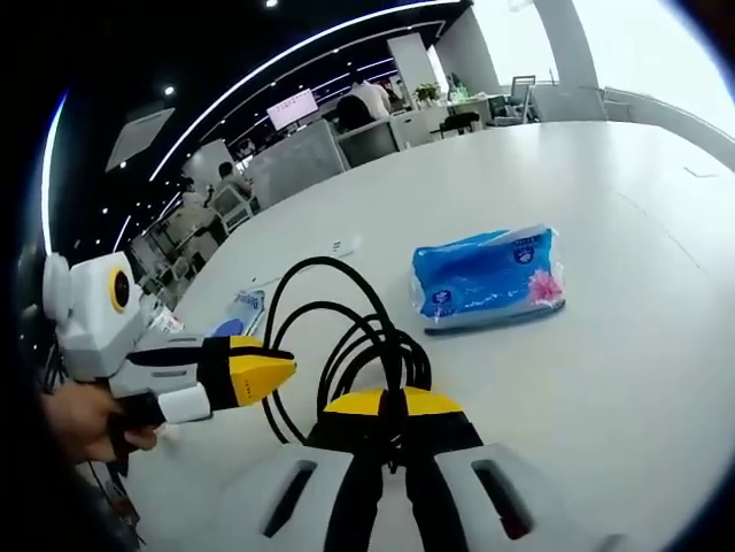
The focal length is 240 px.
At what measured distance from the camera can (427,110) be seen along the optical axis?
2493 millimetres

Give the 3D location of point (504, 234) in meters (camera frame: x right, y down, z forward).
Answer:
(0.107, -0.043, 0.197)

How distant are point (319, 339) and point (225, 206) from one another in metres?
3.252

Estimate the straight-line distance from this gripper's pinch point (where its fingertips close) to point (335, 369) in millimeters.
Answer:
107

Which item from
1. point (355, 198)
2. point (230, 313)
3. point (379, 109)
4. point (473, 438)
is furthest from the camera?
point (379, 109)

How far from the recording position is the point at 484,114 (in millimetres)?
2171

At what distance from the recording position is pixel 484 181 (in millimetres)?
417

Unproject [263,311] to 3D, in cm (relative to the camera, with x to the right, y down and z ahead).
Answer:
(-19.3, 4.6, 34.3)

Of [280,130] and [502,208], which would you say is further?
[280,130]

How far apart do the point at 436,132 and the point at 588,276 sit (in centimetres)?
316.6

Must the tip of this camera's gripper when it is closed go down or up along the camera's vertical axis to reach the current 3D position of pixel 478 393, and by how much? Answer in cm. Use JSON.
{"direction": "down", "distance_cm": 3.0}

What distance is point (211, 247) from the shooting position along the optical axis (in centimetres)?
360.3

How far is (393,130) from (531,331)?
1.682 m

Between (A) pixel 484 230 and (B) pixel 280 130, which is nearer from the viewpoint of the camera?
(A) pixel 484 230

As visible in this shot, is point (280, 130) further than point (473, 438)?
Yes

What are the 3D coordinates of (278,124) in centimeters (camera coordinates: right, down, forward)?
(-144.7, -209.7, 250.1)

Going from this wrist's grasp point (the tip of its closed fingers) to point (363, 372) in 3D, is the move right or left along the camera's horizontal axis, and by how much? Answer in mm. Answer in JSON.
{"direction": "left", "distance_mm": 33}

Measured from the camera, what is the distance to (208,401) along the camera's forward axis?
0.099m

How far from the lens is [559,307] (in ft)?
0.594

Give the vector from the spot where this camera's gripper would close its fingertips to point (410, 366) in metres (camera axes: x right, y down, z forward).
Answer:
(0.005, 0.000, 0.024)

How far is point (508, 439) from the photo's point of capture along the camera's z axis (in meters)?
0.126

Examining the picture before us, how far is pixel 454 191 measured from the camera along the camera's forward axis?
0.423 meters

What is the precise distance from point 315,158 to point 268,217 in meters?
0.377

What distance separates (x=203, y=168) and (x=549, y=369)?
6.083 metres

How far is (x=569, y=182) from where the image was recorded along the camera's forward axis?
1.050 feet

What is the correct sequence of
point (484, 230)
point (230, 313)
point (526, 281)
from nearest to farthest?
point (526, 281) < point (484, 230) < point (230, 313)

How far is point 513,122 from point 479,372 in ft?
8.019
